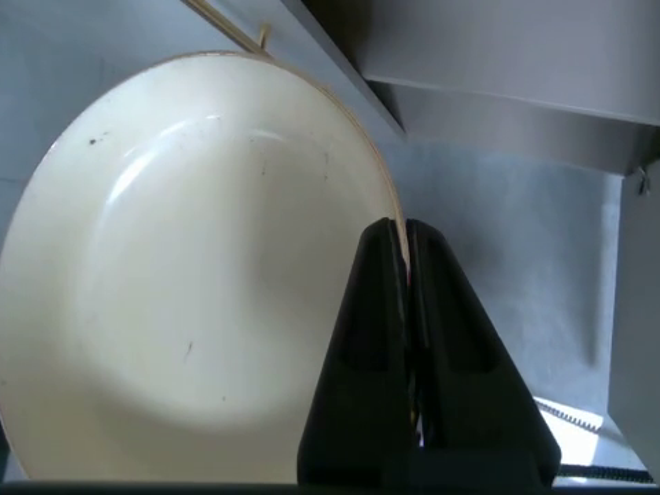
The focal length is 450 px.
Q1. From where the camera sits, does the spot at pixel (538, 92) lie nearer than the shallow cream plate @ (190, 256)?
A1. No.

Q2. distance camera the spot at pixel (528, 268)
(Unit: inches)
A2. 33.5

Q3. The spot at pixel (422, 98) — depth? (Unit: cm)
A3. 78.1

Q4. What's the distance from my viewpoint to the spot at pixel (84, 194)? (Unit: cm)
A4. 18.6

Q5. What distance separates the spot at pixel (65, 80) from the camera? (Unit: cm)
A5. 65.8

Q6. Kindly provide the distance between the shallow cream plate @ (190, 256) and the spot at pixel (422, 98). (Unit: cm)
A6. 68.9

